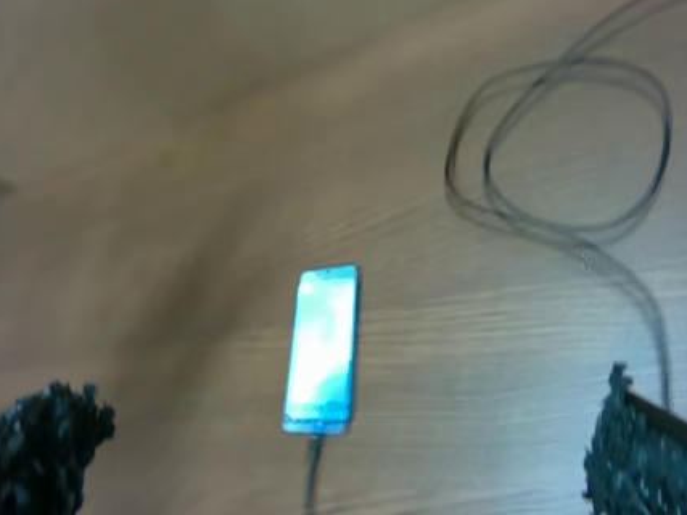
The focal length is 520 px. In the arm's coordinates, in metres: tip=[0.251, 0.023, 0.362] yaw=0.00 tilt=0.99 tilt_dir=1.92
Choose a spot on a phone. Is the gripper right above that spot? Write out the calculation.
Phone: at (322, 369)
Spot straight below the gripper: (577, 475)
Gap right in the image ≈ -0.223 m
Gap up in the image ≈ 0.099 m
Image right, in the arm's axes = (cos(yaw), sin(yaw)) = (cos(0.00), sin(0.00)) = (1.000, 0.000)
Image up, in the arm's axes = (-sin(yaw), cos(yaw)) = (0.000, 1.000)
Move = gap right · image right + gap up · image up = -0.223 · (1.000, 0.000) + 0.099 · (0.000, 1.000) = (-0.223, 0.099) m
Goal = tip + move = (0.251, 0.023) + (-0.223, 0.099) = (0.028, 0.122) m
Distance to move = √((-0.223)² + 0.099²) = 0.244 m
Lined up (within 0.02 m)? 0.244 ≥ 0.02, so no
